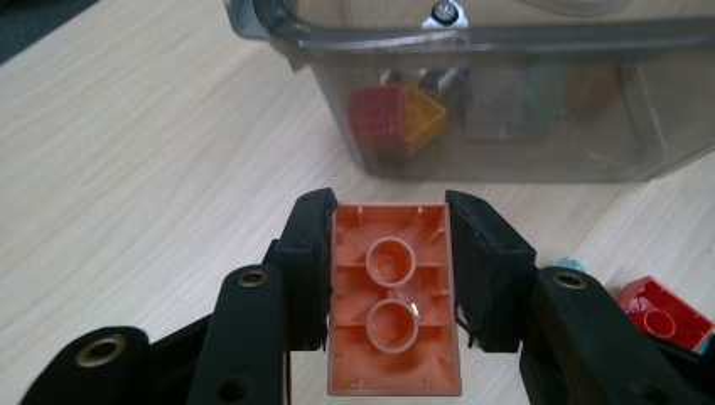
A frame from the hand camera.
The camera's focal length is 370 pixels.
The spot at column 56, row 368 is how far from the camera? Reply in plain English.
I'd estimate 5.2 cm.
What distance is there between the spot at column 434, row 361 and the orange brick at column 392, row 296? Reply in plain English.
Best guess: 1.8 cm.
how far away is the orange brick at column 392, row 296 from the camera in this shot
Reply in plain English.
It's about 8.9 cm away.
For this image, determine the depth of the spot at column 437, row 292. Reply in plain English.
Looks like 9.0 cm.
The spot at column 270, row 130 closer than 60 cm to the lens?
Yes
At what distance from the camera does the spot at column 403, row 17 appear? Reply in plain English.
Maybe 29.7 cm.
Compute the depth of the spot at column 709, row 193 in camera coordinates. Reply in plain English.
Maybe 21.3 cm.
